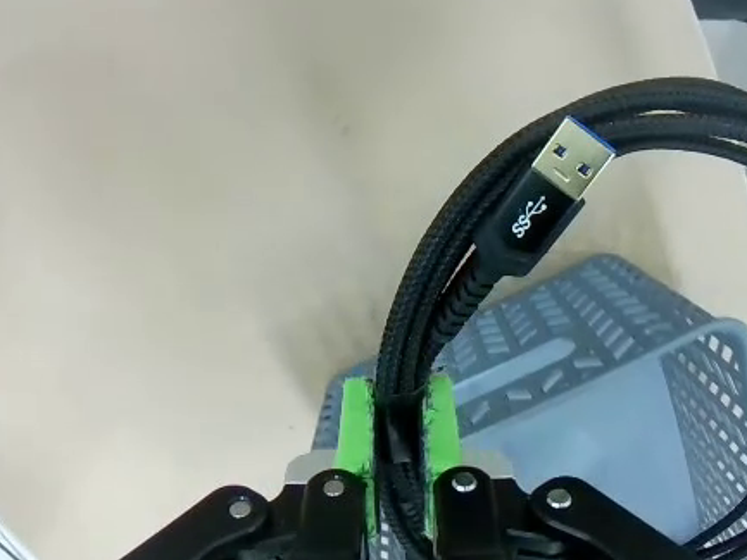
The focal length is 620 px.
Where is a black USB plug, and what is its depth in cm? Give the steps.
Position in the image: (544, 199)
Edges: (489, 271), (595, 135)
Size in the image = sqrt((595 - 489)^2 + (271 - 135)^2) = 172 px
True size ≈ 3.3 cm
Depth = focal length * true size / size in the image = 620 * 3.3 / 172 = 11.9 cm
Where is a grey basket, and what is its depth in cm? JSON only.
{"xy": [597, 350], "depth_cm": 25.3}
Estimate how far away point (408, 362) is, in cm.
13.3
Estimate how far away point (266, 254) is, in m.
0.340
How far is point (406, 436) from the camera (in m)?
0.137
